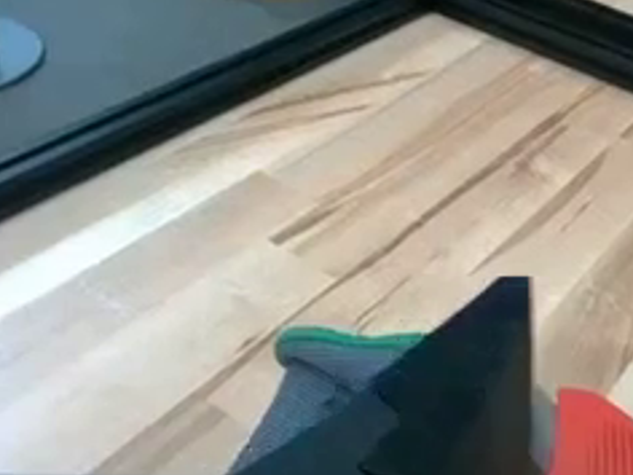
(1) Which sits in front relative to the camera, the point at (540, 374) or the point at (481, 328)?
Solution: point at (481, 328)
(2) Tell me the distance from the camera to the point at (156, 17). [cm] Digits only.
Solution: 242.7
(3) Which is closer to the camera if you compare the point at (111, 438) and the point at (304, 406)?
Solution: point at (304, 406)
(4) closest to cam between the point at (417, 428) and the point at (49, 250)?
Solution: point at (417, 428)
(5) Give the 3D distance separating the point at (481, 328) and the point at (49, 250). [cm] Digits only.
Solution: 36.6
